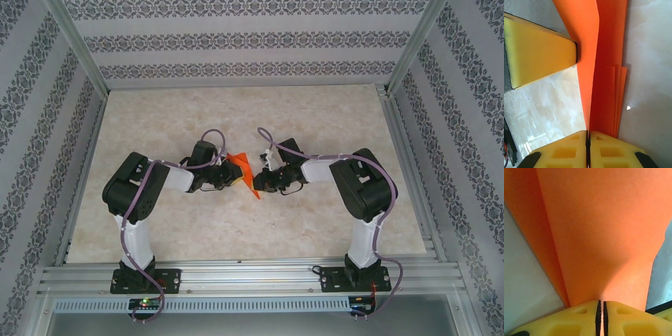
(1) What is the two-direction offset between the gripper axis and the paper at pixel (604, 196)?
Solution: 0.0 inches right; 2.0 inches up
